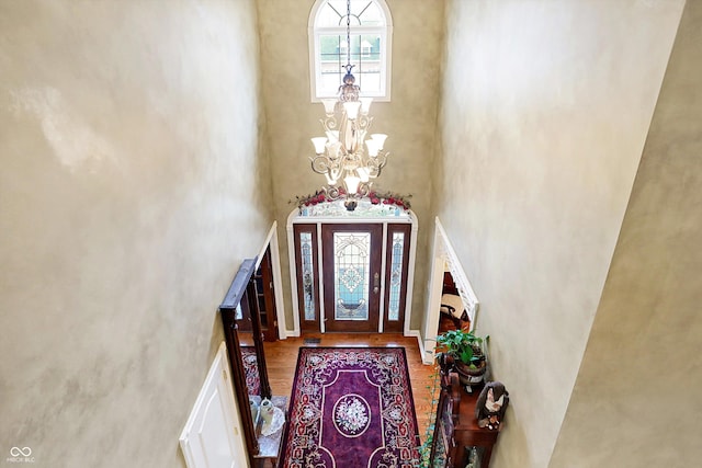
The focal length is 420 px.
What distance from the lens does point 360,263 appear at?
251 inches

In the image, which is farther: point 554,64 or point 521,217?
point 521,217

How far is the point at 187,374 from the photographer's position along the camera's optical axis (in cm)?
281

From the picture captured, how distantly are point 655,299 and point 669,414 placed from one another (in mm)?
789

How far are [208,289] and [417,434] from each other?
10.8 ft

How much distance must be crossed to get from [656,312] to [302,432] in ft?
14.1

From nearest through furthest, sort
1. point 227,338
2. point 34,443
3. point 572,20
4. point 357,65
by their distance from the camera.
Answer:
1. point 34,443
2. point 572,20
3. point 227,338
4. point 357,65

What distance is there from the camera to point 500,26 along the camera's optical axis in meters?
2.99

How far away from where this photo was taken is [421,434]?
16.6 feet

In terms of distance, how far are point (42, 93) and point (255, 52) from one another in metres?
3.59

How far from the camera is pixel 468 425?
2.90 meters

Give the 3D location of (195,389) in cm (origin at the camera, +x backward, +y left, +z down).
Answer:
(-296, 108, 109)

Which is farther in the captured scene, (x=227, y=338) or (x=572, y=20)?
(x=227, y=338)

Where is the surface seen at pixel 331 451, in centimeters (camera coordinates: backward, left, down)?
(-487, 22, 250)

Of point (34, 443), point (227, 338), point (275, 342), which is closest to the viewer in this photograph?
point (34, 443)

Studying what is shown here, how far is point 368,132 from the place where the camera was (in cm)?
540

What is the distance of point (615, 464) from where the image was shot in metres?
2.31

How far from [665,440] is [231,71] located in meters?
4.15

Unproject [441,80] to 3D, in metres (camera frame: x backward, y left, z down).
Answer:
(-5.01, -1.07, -1.82)

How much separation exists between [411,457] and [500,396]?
2467 millimetres

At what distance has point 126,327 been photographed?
81.7 inches

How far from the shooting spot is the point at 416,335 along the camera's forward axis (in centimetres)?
663
